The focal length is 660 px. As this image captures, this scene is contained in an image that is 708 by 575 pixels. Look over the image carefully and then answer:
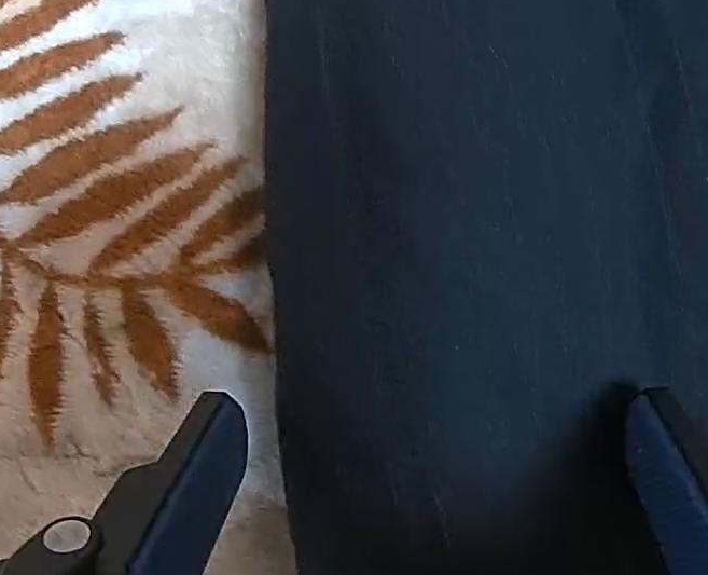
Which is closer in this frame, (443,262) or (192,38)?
(443,262)

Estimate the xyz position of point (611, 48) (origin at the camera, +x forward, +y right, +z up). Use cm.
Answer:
(12.2, 5.2, 4.8)

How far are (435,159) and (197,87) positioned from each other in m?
0.076

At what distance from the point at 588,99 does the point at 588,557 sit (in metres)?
0.086

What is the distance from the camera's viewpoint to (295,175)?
127mm

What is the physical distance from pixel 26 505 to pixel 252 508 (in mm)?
54

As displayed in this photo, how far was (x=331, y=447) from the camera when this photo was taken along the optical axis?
11.4 cm

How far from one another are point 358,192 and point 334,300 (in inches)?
0.79

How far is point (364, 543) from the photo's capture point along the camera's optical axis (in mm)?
109

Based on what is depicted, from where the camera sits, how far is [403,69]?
0.123m

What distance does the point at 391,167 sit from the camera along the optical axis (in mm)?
120

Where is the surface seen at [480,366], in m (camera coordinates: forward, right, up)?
(0.111, 0.021, -0.014)

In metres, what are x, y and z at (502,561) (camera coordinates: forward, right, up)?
(0.105, 0.024, -0.048)

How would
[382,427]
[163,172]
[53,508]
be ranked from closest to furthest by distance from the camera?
[382,427] → [53,508] → [163,172]

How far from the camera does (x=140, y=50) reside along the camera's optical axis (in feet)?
0.545

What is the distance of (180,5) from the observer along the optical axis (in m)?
0.170

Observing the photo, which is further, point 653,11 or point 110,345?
point 110,345

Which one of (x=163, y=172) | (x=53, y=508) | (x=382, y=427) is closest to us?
(x=382, y=427)

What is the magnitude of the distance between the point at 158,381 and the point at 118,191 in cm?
4.8

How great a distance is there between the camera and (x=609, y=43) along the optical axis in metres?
0.122

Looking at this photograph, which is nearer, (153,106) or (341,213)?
(341,213)

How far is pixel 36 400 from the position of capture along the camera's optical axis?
0.140m

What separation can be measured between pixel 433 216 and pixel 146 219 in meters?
0.074
